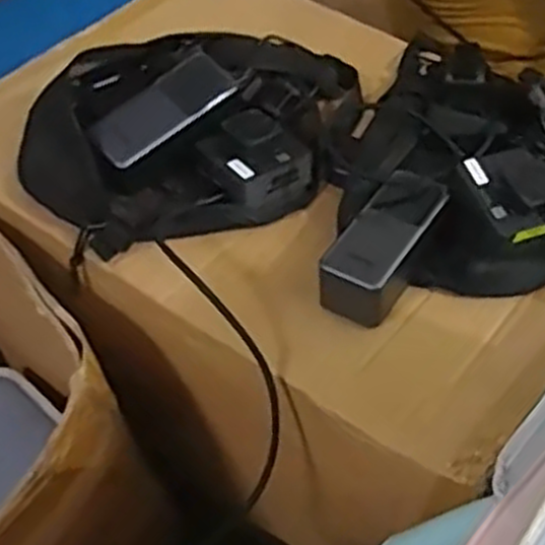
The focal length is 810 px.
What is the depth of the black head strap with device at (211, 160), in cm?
71.4
